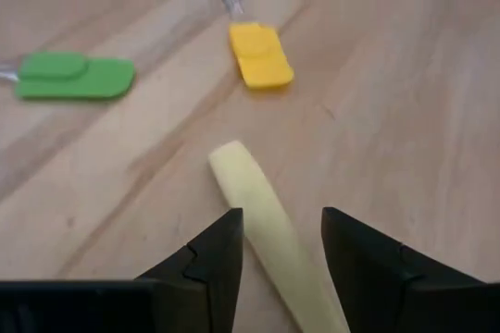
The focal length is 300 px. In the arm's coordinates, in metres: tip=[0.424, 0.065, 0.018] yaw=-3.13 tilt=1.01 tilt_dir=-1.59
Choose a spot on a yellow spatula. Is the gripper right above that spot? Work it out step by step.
Yellow spatula: pixel (266, 69)
Where the gripper would land: (277, 234)
Error right in the image ≈ -0.003 m
Error up in the image ≈ 0.102 m
Image right, in the arm's axes = (cos(yaw), sin(yaw)) = (cos(-3.13), sin(-3.13)) = (-1.000, -0.012)
Image up, in the arm's axes = (-sin(yaw), cos(yaw)) = (0.012, -1.000)
Move = error right · image right + error up · image up = -0.003 · (-1.000, -0.012) + 0.102 · (0.012, -1.000) = (0.004, -0.102) m
Target = tip + move = (0.424, 0.065) + (0.004, -0.102) = (0.428, -0.037) m
Length of the move = √(0.004² + (-0.102)²) = 0.102 m
Lined up (within 0.02 m)? 0.102 ≥ 0.02, so no
